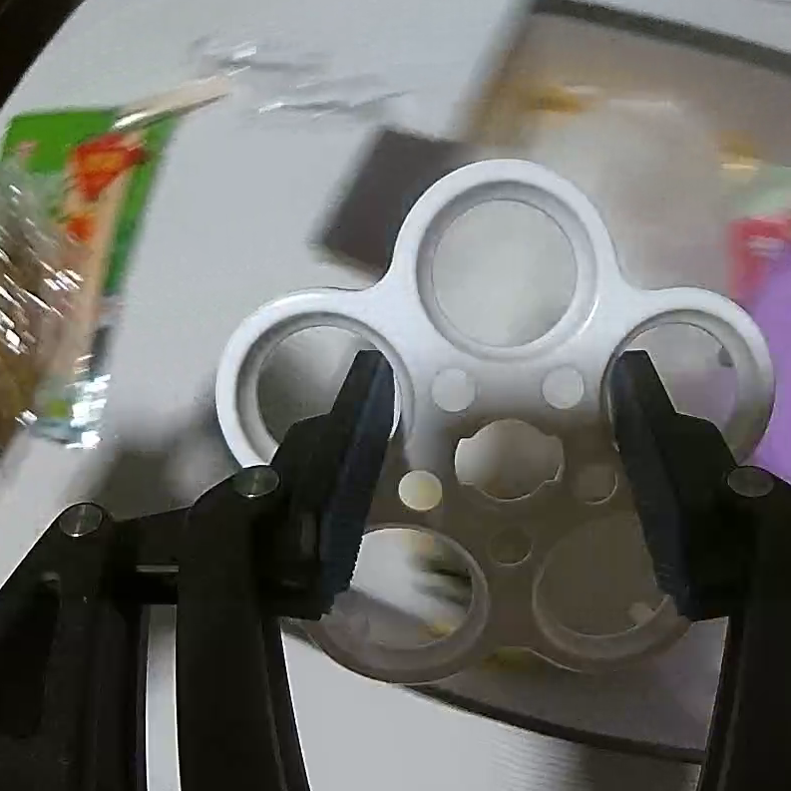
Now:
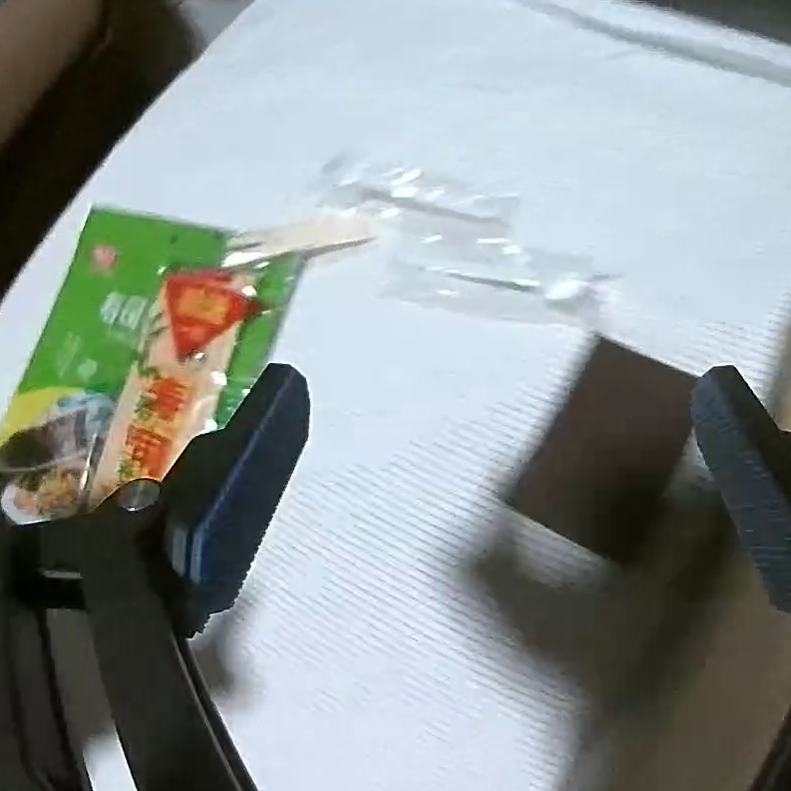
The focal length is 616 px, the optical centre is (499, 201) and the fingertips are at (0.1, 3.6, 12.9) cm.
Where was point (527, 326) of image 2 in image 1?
[341, 134]
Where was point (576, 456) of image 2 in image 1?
[363, 209]
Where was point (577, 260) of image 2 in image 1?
[377, 85]
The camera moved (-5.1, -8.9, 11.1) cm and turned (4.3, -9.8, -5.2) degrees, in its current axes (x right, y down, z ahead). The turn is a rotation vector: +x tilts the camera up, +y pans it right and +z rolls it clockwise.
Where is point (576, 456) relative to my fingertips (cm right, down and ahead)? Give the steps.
In image 1: (363, 209)
Lens distortion: too large to triangulate
Depth ~ 26.8 cm
Right of the camera ~ 3.6 cm
Down from the camera ~ 11.9 cm
From the fingertips = (right, down, depth) - fingertips = (3.6, 11.9, 26.8) - (0.1, 3.6, 12.9) = (3.5, 8.3, 13.9) cm
Between the fingers? no
